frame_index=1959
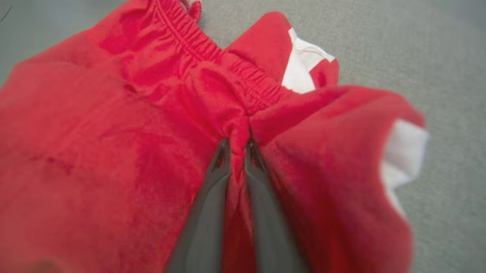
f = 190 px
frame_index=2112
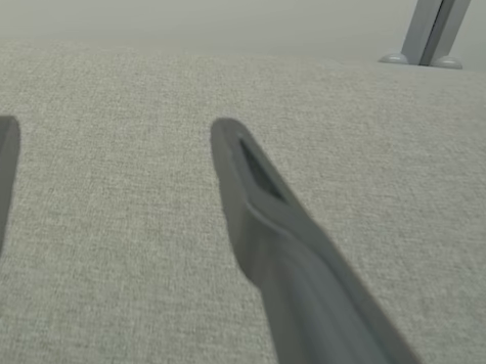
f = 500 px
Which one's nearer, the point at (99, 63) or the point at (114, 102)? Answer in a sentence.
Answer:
Looking at the point at (99, 63) and the point at (114, 102), the camera sits closer to the point at (114, 102).
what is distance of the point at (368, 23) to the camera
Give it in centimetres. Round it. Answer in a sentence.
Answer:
The point at (368, 23) appears at a camera distance of 69 cm.
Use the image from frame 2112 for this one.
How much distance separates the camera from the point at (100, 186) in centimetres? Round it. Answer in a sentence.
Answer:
In camera coordinates, the point at (100, 186) has a depth of 25 cm.
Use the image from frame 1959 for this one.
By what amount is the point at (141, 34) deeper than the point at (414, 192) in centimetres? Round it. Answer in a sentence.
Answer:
Relative to the point at (414, 192), the point at (141, 34) is further back by 5 cm.
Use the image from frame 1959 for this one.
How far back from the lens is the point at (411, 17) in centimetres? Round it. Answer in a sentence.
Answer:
The camera sees the point at (411, 17) at a depth of 14 cm.
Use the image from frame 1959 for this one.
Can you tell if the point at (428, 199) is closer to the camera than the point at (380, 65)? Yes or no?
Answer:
yes
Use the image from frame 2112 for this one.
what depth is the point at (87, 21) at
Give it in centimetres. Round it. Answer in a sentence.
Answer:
The camera depth at the point at (87, 21) is 67 cm.
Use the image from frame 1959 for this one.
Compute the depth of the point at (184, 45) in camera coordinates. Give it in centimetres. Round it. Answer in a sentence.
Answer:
The estimated depth of the point at (184, 45) from the camera is 13 cm.
